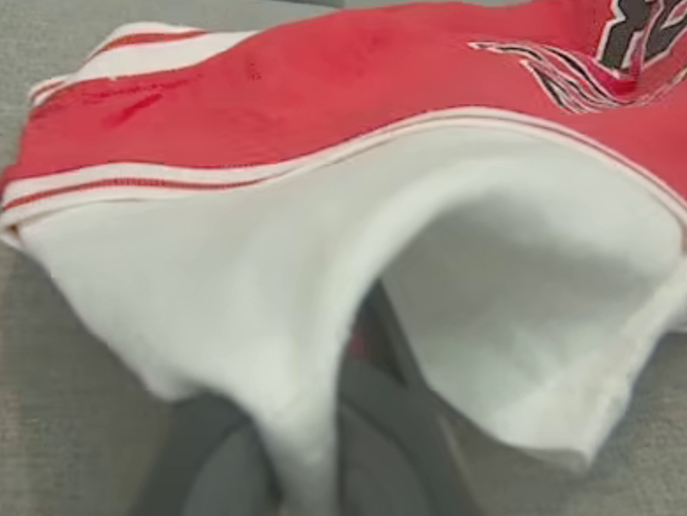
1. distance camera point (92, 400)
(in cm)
The depth is 18.5 centimeters.
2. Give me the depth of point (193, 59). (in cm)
Around 22.7 centimeters.
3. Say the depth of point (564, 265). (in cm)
About 14.3 centimeters from the camera.
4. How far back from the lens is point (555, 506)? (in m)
It's about 0.195 meters away.
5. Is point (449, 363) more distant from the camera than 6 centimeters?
yes
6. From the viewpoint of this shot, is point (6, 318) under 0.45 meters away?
yes
